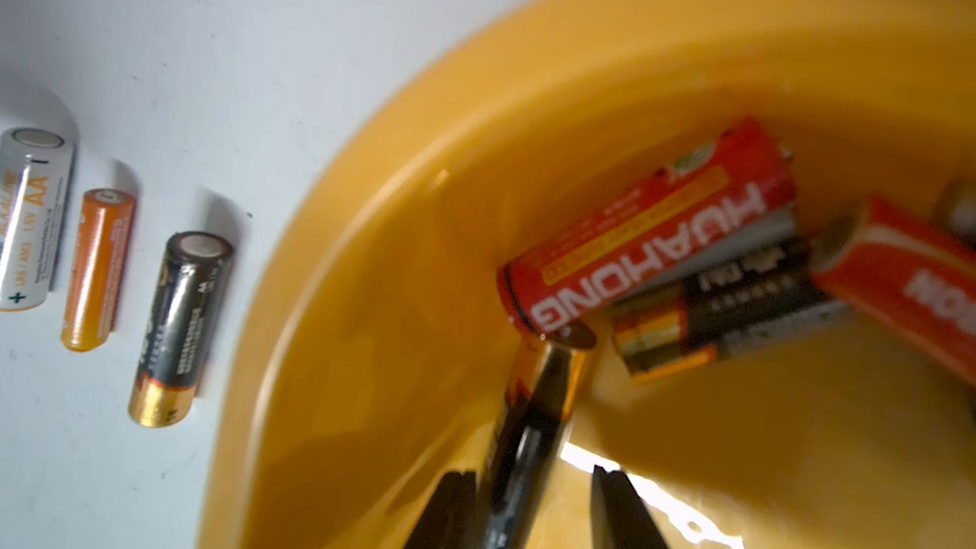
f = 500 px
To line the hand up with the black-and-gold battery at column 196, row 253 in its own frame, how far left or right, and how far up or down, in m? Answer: It's 0.080 metres to the left and 0.025 metres up in the gripper's frame.
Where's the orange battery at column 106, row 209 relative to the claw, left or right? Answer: From what I can see, left.
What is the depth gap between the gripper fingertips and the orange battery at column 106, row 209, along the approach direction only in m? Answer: The orange battery at column 106, row 209 is 0.050 metres ahead.
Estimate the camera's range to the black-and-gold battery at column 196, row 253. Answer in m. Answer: It's about 0.121 metres away.
